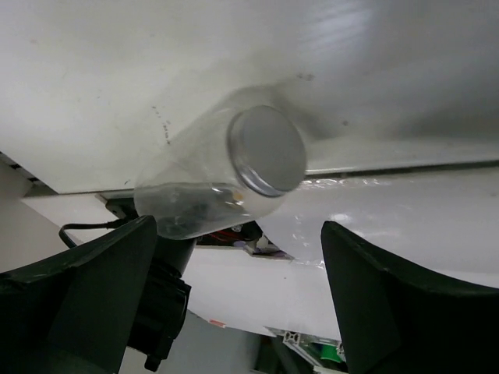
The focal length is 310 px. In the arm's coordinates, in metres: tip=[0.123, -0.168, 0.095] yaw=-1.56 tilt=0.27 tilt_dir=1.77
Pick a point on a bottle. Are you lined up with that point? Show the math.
Bottle: pixel (226, 171)
Going straight down, the gripper lands at: (251, 181)
Error right in the picture ≈ -0.015 m
Error up in the picture ≈ 0.001 m
Picture right, in the arm's axes = (cos(yaw), sin(yaw)) = (cos(-1.56), sin(-1.56)) = (0.011, -1.000)
Picture up, in the arm's axes = (-sin(yaw), cos(yaw)) = (1.000, 0.011)
Move = error right · picture right + error up · picture up = -0.015 · (0.011, -1.000) + 0.001 · (1.000, 0.011) = (0.001, 0.015) m
Target = tip + move = (0.123, -0.168) + (0.001, 0.015) = (0.124, -0.153) m
Distance to move = √(0.001² + 0.015²) = 0.015 m
Lined up (within 0.02 m)? 0.015 < 0.02, so yes
